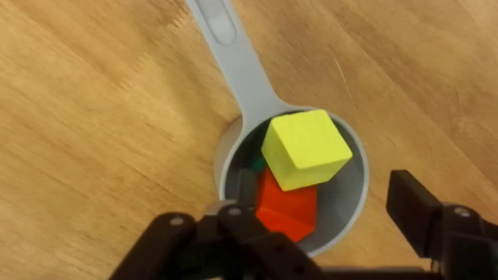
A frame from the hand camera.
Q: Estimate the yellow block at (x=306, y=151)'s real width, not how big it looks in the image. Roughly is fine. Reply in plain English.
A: Around 41 mm across.
